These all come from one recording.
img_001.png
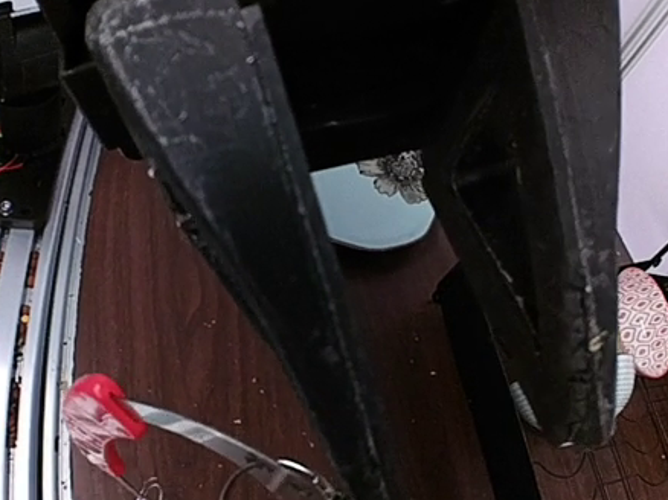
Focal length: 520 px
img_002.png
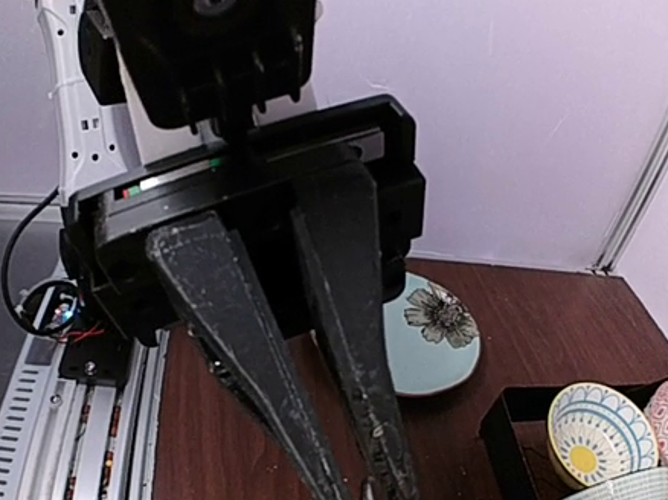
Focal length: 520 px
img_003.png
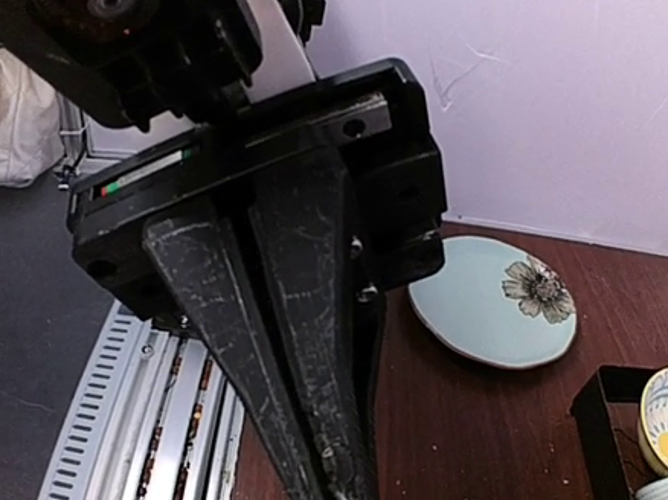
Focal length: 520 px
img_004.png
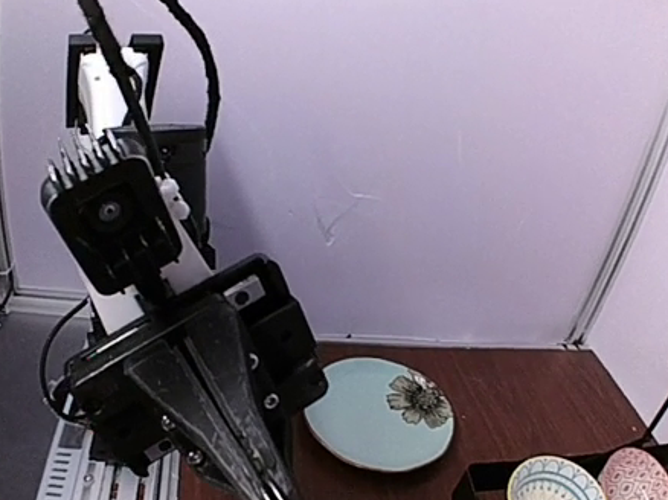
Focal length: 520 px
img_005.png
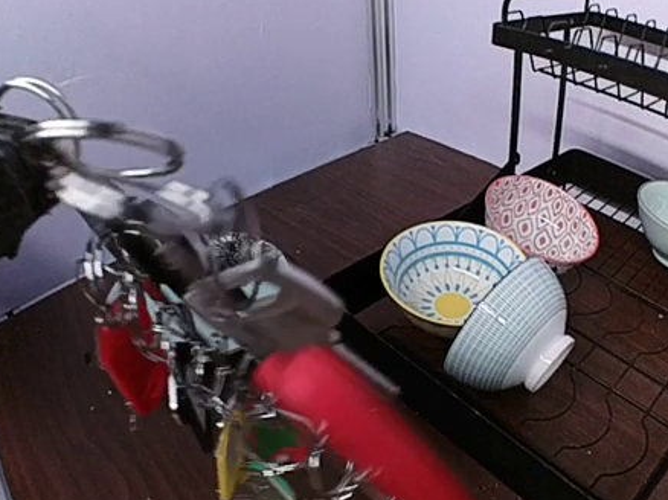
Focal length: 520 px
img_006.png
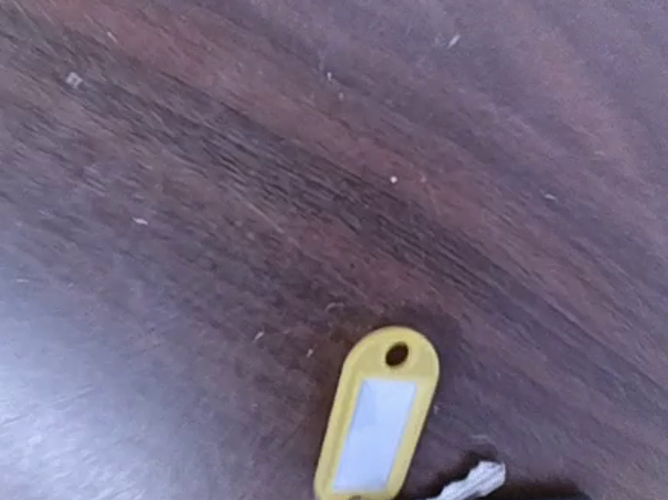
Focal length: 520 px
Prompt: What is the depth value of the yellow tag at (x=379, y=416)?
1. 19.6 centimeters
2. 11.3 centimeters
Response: 2

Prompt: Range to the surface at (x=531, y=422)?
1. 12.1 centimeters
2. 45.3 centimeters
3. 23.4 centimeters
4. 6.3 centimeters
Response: 1

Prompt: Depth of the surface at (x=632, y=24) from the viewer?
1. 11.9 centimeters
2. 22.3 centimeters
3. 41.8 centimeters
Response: 1

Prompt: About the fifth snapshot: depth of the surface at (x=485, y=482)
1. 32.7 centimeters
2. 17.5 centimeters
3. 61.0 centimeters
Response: 1

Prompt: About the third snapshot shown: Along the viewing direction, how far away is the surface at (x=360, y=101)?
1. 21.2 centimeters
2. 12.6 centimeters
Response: 2

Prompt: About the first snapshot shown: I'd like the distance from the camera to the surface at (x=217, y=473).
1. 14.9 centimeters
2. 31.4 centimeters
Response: 2

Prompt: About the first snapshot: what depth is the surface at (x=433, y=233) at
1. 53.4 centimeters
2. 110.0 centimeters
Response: 1

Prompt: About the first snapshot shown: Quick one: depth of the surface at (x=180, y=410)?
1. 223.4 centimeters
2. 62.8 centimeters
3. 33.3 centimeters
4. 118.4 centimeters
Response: 3

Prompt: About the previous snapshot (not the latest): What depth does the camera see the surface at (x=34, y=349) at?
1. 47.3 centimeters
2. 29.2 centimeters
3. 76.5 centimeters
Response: 1

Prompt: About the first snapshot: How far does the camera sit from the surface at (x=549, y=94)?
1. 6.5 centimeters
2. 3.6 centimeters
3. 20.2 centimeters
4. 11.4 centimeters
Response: 1

